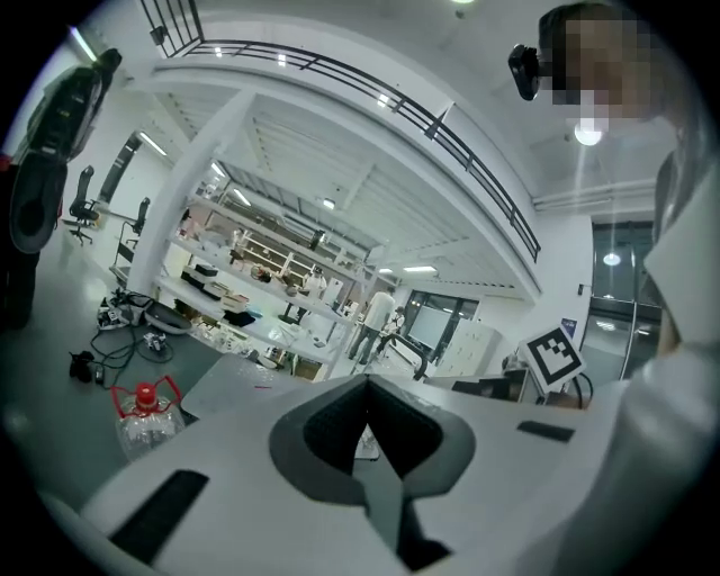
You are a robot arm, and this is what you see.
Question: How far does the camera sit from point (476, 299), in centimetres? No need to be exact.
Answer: 391 cm.

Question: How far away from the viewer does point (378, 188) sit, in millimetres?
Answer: 2375 mm.

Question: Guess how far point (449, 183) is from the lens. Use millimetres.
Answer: 1612 mm.

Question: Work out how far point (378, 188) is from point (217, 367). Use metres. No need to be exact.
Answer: 2.82 m.

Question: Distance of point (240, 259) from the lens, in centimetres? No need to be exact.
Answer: 133 cm.

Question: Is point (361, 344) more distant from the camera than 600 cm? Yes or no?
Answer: No.

